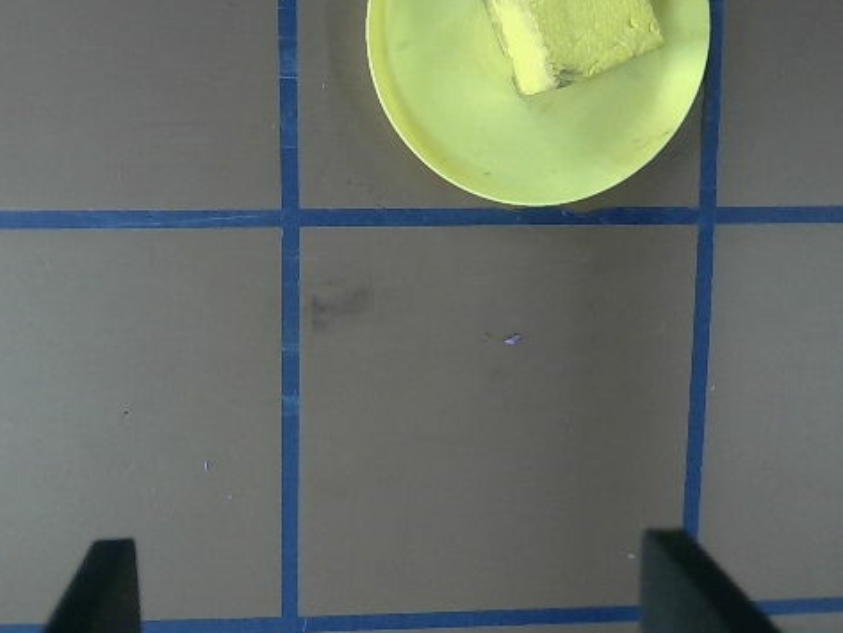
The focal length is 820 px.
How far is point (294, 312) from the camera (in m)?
0.462
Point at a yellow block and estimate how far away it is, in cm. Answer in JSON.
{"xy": [574, 11], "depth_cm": 38.9}
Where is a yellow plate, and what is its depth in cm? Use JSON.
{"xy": [442, 50], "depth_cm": 44.7}
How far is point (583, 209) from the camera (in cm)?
46.5
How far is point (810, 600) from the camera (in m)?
0.500
